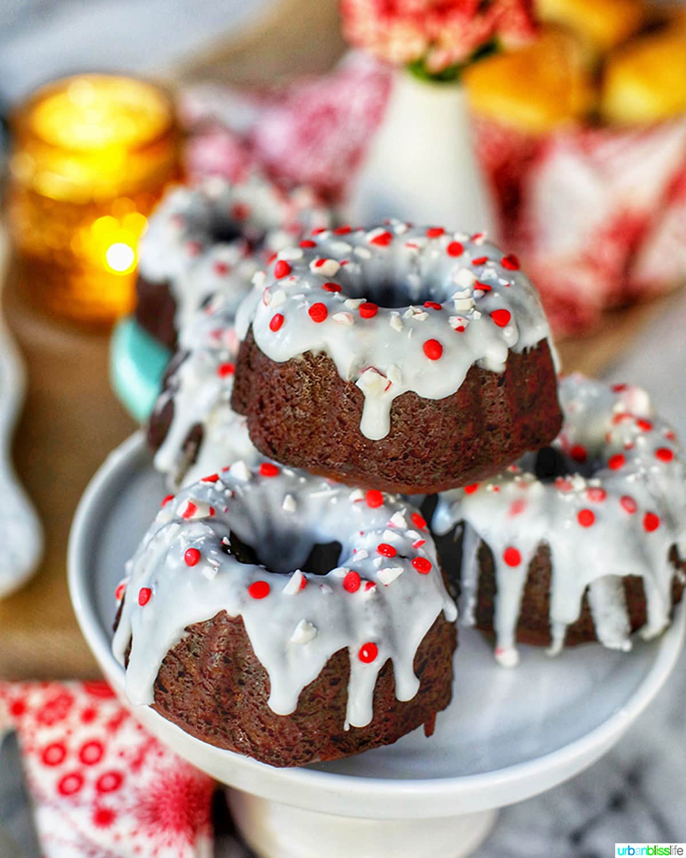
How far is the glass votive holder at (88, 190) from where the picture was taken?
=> Looks like 62.8cm.
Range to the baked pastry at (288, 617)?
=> It's 42.0cm away.
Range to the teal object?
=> 58.1cm from the camera.
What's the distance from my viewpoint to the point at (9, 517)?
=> 55.0cm, roughly.
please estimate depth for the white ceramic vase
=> Estimated at 62.3cm.
